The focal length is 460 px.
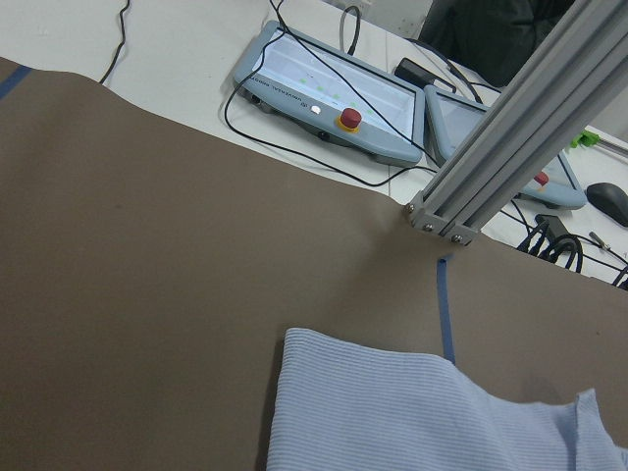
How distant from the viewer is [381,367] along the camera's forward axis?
0.32 meters

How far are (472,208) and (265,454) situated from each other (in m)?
0.28

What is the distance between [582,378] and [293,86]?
1.674 ft

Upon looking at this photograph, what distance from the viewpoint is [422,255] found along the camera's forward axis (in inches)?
16.79

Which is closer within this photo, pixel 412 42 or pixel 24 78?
pixel 24 78

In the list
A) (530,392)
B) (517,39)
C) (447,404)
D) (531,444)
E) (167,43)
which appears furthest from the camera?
(517,39)

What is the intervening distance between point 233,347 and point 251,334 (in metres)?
0.02

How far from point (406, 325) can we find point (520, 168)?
0.535 feet

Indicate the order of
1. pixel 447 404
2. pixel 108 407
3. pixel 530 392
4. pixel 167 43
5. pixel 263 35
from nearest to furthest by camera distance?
pixel 108 407
pixel 447 404
pixel 530 392
pixel 167 43
pixel 263 35

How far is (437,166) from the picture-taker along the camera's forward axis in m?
0.74

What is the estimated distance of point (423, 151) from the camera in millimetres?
744

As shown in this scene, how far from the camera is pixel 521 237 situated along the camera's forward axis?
27.08 inches

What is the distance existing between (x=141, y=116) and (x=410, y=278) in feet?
0.91

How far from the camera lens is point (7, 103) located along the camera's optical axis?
35.6cm

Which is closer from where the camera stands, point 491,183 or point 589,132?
point 491,183

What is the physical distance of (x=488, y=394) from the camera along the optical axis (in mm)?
350

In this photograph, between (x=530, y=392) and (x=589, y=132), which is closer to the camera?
(x=530, y=392)

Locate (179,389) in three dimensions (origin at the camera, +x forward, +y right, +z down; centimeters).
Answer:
(27.2, -8.1, 9.0)

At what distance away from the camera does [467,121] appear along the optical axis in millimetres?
822

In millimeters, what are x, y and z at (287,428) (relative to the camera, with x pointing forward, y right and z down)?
(278, -17, 116)

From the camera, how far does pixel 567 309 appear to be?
462 mm

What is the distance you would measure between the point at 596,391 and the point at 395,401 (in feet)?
0.71

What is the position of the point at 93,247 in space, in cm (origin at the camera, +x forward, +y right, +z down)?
(30.8, -14.9, 0.6)
